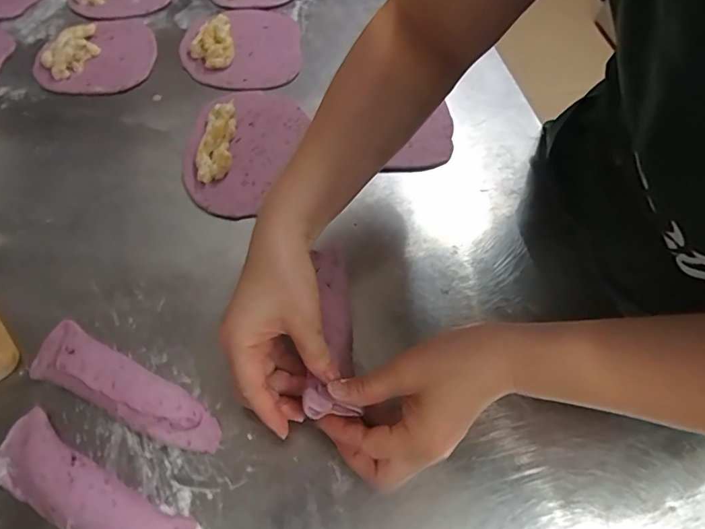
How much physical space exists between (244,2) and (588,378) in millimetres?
592

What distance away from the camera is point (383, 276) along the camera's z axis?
1.434 feet

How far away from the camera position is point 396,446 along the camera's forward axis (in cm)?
30.0

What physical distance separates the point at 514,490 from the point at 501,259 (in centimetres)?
19.5

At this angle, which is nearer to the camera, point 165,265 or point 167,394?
point 167,394

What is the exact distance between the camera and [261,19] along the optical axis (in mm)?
587

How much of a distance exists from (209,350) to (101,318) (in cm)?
9.8

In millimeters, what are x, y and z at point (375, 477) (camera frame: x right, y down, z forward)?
(15, 141, 320)

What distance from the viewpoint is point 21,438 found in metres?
0.317

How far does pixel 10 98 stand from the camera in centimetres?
49.0

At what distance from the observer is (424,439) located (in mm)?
292

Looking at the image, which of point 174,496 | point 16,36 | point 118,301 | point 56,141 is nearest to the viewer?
point 174,496

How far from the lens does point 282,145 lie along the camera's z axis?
1.603 feet

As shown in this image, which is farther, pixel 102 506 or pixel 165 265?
pixel 165 265

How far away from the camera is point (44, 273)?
0.398 metres

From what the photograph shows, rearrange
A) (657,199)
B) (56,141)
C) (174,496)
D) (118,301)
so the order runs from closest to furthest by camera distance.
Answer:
(657,199), (174,496), (118,301), (56,141)

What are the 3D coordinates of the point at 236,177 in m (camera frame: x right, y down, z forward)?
(-0.117, -0.087, 0.465)

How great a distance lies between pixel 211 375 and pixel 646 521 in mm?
330

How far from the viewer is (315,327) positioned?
318mm

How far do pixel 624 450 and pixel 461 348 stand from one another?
0.546 ft

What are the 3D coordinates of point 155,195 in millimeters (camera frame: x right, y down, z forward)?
(-194, -69, 452)

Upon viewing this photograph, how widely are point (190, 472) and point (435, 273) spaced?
0.861 feet
